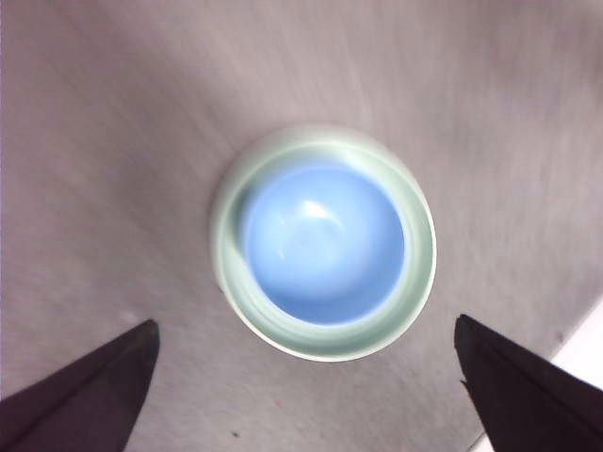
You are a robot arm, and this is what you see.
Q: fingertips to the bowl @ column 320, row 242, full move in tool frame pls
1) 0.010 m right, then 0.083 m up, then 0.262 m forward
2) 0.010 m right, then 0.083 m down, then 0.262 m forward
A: 2)
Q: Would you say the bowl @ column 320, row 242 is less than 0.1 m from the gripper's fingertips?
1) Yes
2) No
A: 2)
